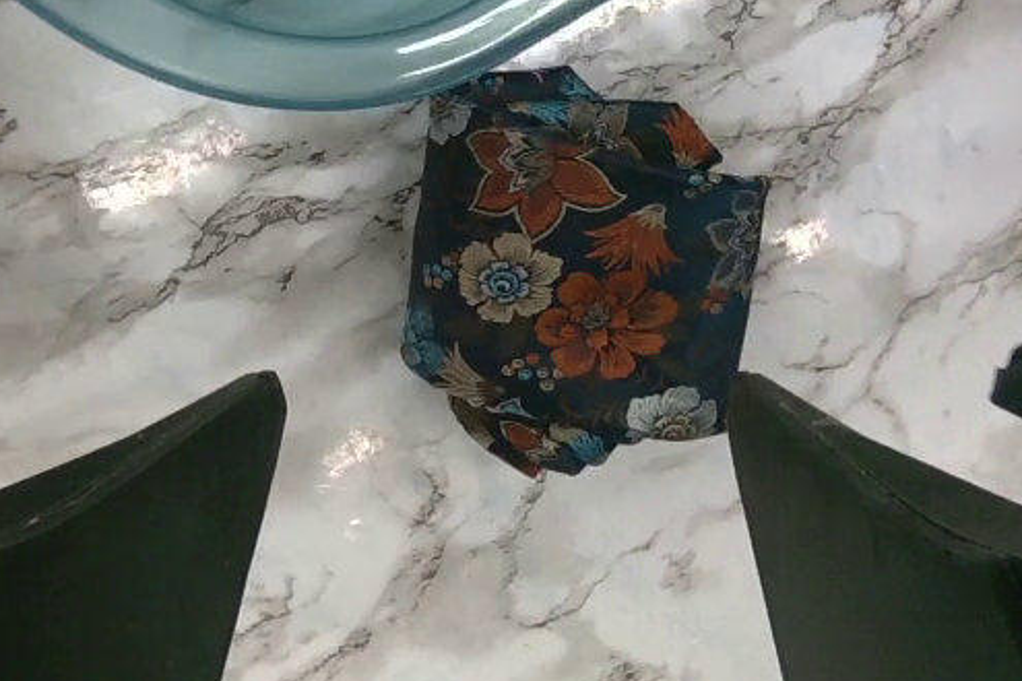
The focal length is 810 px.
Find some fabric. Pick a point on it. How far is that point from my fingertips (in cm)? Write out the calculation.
Where the fingertips would meet: pixel (499, 392), depth ≈ 14.9 cm
Fabric: pixel (585, 250), depth ≈ 18.8 cm
Ahead = object depth - fingertip depth = 18.8 - 14.9 = 3.9 cm
Right of the fingertips ≈ 1.8 cm
Down from the fingertips ≈ -2.8 cm
Straight-line distance = sqrt(ahead^2 + right^2 + down^2) = sqrt(3.9^2 + 1.8^2 + (-2.8)^2) = 5.1 cm
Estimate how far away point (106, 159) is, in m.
0.217
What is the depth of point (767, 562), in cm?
12.7
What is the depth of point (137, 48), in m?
0.145
